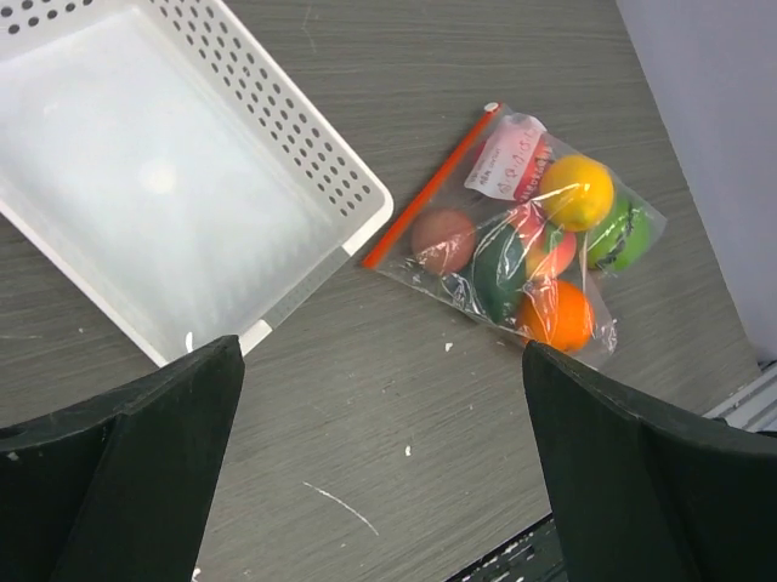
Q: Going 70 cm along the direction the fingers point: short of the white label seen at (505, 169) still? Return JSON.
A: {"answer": false}
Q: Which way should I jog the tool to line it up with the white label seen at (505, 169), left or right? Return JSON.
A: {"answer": "right"}
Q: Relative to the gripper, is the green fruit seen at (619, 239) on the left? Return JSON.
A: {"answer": false}
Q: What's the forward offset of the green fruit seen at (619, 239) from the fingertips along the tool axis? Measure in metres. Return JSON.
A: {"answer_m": 0.260}
